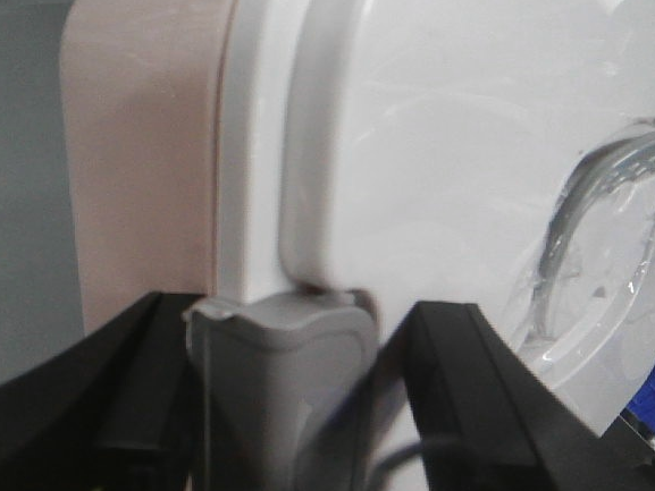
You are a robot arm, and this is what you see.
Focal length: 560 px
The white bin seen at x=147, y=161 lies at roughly 98 millimetres from the camera.
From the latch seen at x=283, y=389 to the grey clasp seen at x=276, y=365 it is 5 millimetres.
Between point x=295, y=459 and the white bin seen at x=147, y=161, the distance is 60 millimetres.
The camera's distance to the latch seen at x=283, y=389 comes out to 91 millimetres.
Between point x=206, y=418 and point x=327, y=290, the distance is 30 millimetres.
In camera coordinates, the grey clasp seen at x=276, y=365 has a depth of 89 millimetres.
